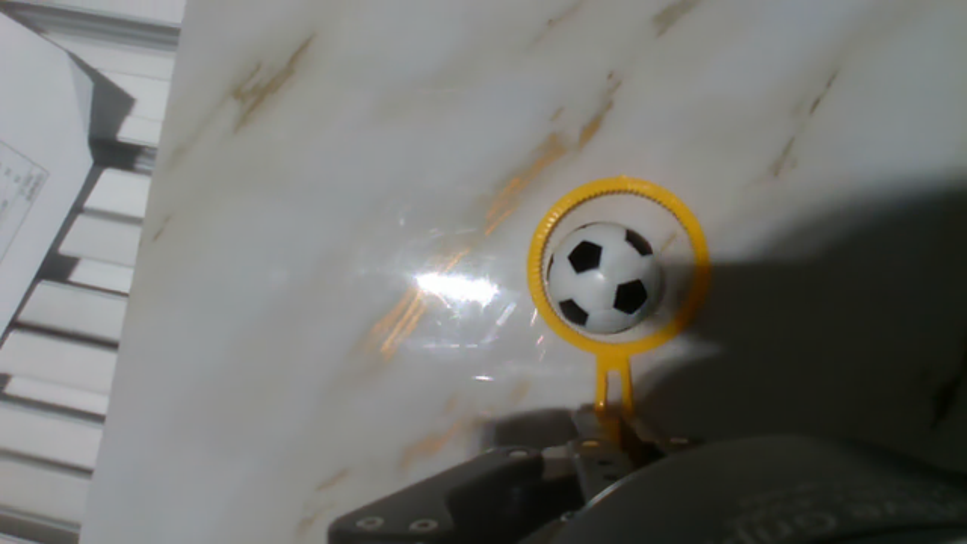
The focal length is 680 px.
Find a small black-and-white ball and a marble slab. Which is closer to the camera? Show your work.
Small black-and-white ball: pixel (602, 269), depth: about 19.8 cm
Marble slab: pixel (387, 127), depth: about 24.1 cm
Depths: 19.8 < 24.1
Answer: small black-and-white ball
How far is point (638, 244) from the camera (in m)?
0.204
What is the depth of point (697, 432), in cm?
22.7
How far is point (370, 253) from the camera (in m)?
0.239
